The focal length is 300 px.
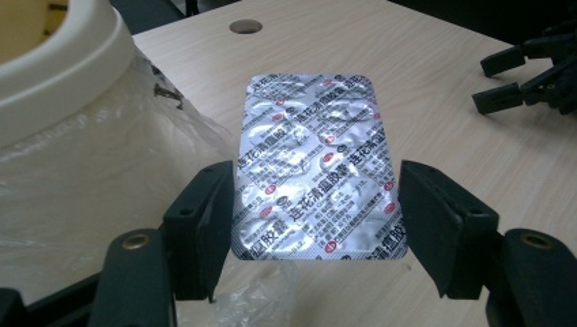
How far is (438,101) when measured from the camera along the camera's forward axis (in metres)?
0.33

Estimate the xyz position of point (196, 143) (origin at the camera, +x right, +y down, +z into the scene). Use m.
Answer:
(-0.056, -0.012, 0.180)

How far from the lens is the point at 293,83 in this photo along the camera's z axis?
0.15 meters

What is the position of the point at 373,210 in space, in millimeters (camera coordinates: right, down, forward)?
(28, 15, 98)

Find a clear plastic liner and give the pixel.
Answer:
(102,169)

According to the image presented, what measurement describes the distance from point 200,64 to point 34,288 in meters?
0.31

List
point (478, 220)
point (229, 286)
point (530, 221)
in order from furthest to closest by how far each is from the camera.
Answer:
1. point (530, 221)
2. point (229, 286)
3. point (478, 220)

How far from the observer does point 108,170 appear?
0.13 meters

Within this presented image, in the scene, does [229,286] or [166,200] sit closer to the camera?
[166,200]

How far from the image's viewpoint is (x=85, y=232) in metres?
0.13

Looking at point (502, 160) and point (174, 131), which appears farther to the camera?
point (502, 160)

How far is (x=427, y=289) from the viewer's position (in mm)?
196

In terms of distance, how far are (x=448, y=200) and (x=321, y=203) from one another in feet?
0.13

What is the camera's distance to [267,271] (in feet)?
0.65

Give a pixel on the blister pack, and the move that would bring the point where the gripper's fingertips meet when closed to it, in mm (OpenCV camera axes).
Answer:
(316, 157), offset (1, -10, -1)

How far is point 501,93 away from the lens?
11.34 inches

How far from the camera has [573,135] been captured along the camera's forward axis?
0.30 m

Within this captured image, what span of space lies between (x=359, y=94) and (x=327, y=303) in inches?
5.21

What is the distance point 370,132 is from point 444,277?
0.06 m
